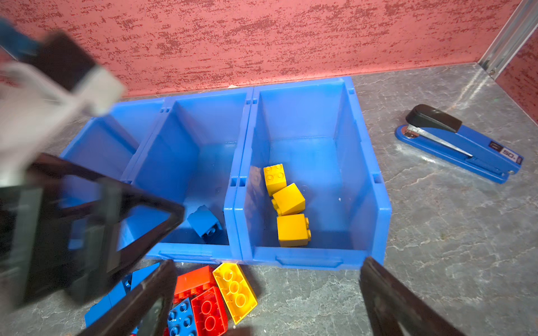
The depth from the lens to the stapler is 0.296 meters.
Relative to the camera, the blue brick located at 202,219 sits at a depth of 0.282 meters.
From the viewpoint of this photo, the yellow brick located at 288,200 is 0.277 meters away.
